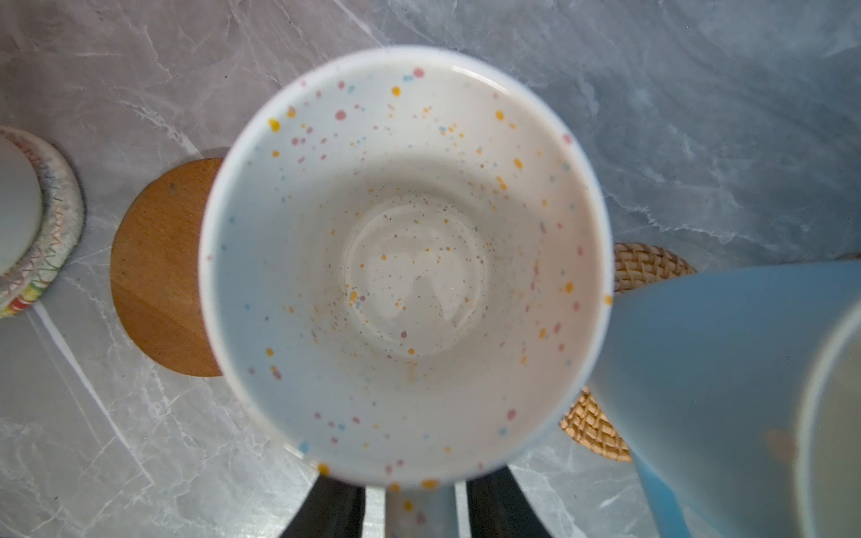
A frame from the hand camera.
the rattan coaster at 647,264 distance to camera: 16.4 centimeters
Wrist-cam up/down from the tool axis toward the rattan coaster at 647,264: Up
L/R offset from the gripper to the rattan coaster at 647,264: 12.6 centimeters to the right
